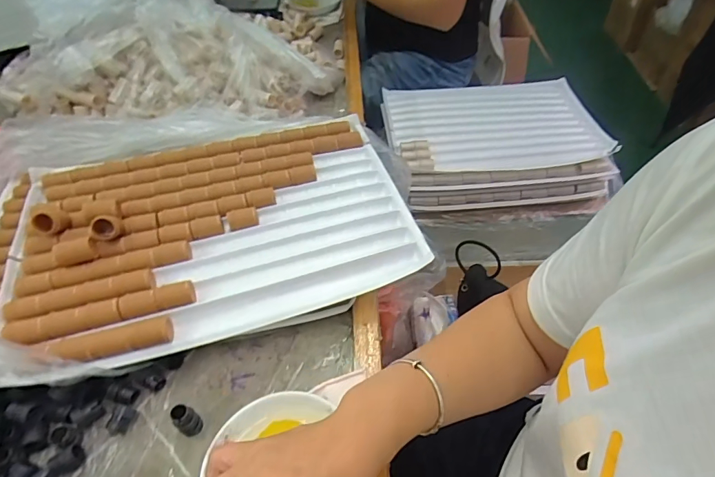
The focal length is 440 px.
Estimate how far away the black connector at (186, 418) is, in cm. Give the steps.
Opposite edges: (173, 406), (198, 433)
Real size ≈ 3.5 cm
Size in pixels = √((198 − 173)² + (433 − 406)²) = 37 px
Distance = focal length × real size / size in pixels = 440 × 3.5 / 37 = 41.6 cm
